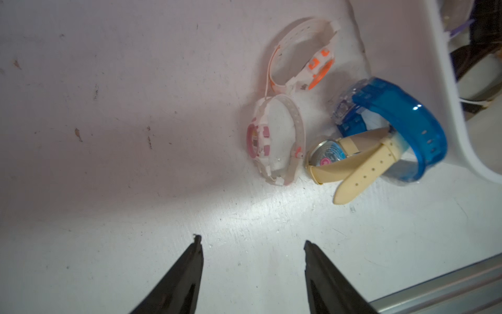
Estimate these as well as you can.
Query: Please report the left/right offset of the cream-strapped watch at pixel (319, 28) from the gripper.
Result: For the fingers to line up with the cream-strapped watch at pixel (319, 28), the hand should shift 5.9 centimetres to the right.
Query: How far forward of the tool tip is the cream-strapped watch at pixel (319, 28), along the tool axis?
Result: The remaining forward travel before the fingers are even with the cream-strapped watch at pixel (319, 28) is 11.7 centimetres.
